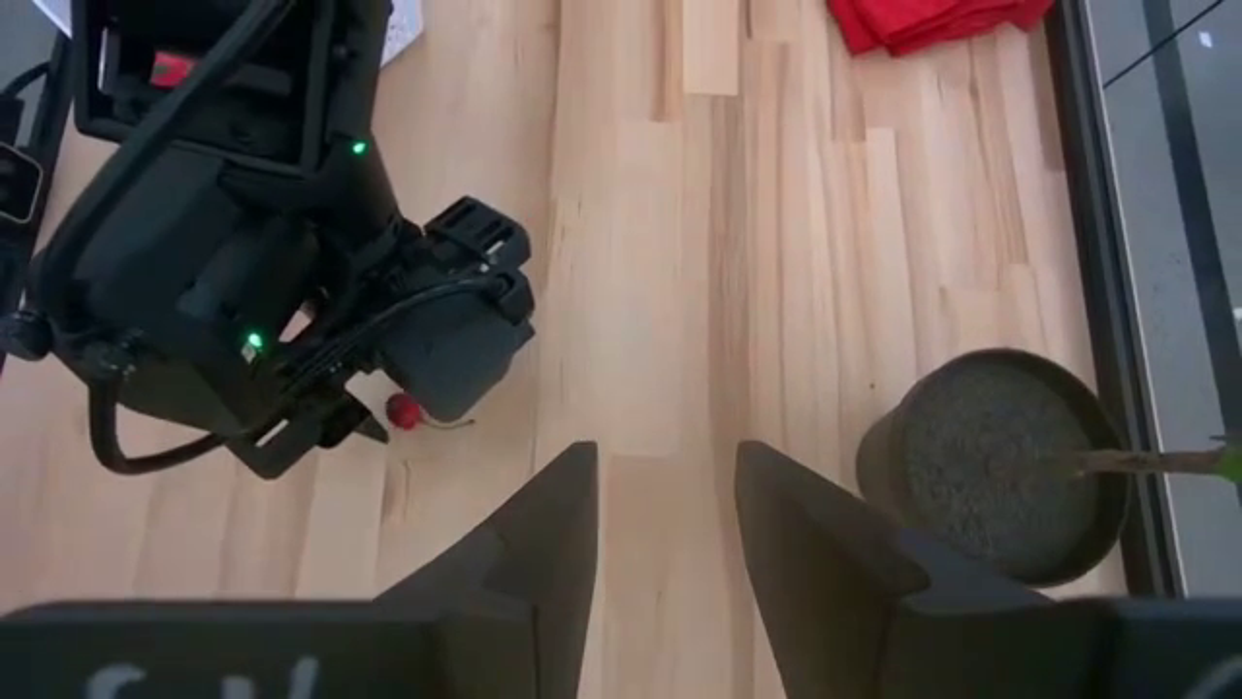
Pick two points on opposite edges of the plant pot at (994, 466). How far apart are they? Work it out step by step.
Actual span ≈ 12.4 cm
Edges: (898, 402), (1123, 517)
Span in the image = √((1123 − 898)² + (517 − 402)²) = 253 px
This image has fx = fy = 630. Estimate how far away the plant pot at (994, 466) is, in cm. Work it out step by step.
Distance = focal length × actual span ÷ span in the image = 630 × 12.4 ÷ 253 = 30.9 cm
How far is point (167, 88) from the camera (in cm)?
19.5
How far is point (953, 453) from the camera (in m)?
0.333
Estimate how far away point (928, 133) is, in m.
0.473
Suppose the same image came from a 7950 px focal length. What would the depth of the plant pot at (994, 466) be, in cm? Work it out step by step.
Distance = focal length × actual span ÷ span in the image = 7950 × 12.4 ÷ 253 = 389.6 cm
